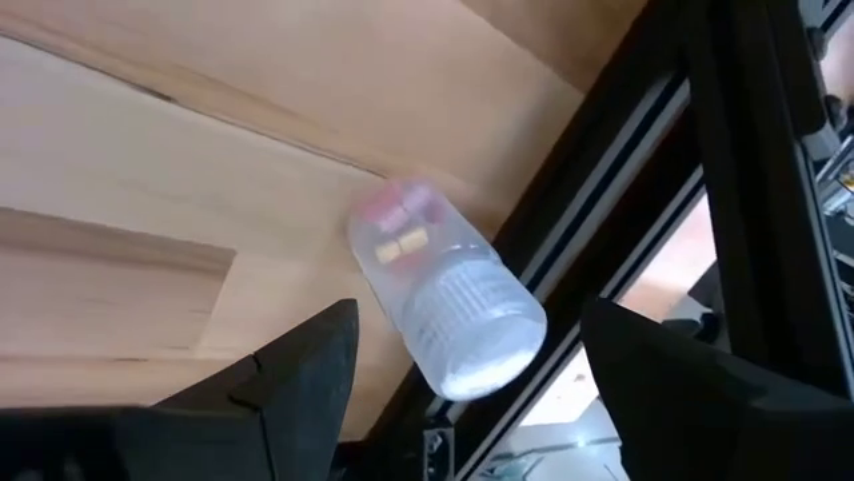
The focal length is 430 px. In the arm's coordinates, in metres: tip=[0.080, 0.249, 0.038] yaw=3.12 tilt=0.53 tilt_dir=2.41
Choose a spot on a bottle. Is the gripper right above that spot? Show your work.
Bottle: pixel (467, 315)
Spot straight below the gripper: (478, 313)
Offset right in the picture: about -0.005 m
Offset up in the picture: about 0.006 m
Picture right, in the arm's axes = (cos(yaw), sin(yaw)) = (cos(3.12), sin(3.12)) = (-1.000, 0.022)
Picture up, in the arm's axes = (-sin(yaw), cos(yaw)) = (-0.022, -1.000)
Move = offset right * picture right + offset up * picture up = -0.005 * (-1.000, 0.022) + 0.006 * (-0.022, -1.000) = (0.005, -0.006) m
Target = tip + move = (0.080, 0.249) + (0.005, -0.006) = (0.085, 0.243) m
Length of the move = sqrt(0.005^2 + (-0.006)^2) = 0.008 m
Lined up (within 0.02 m)? 0.008 < 0.02, so yes
